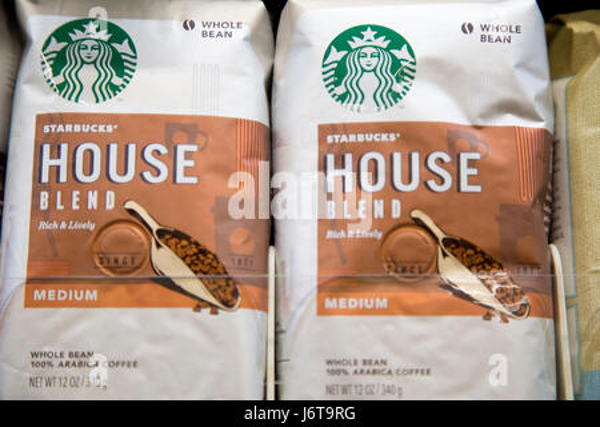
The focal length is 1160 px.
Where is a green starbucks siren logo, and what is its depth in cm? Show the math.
Pixel: (88, 60)
Edges: (42, 63), (136, 58)
Apparent span = sqrt((136 - 42)**2 + (63 - 58)**2) = 94 px
Actual span ~ 3.3 cm
Distance = focal length * actual span / apparent span = 1160 * 3.3 / 94 = 40.7 cm
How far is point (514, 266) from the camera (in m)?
0.392
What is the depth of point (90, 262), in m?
0.388
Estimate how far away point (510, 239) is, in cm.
39.2
